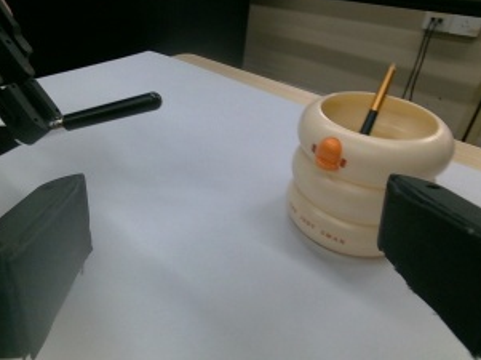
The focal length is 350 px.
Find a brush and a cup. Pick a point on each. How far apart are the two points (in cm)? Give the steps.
Brush: pixel (109, 111), depth ≈ 22.7 cm
Cup: pixel (365, 168), depth ≈ 21.4 cm
Offset across the image ≈ 16.6 cm
Depth offset = 22.7 - 21.4 = 1.3 cm
Total distance = √(offset across the image² + depth offset²) = √(16.6² + 1.3²) = 16.7 cm
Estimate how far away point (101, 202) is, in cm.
31.3
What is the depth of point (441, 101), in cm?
129.3
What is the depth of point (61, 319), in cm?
21.8
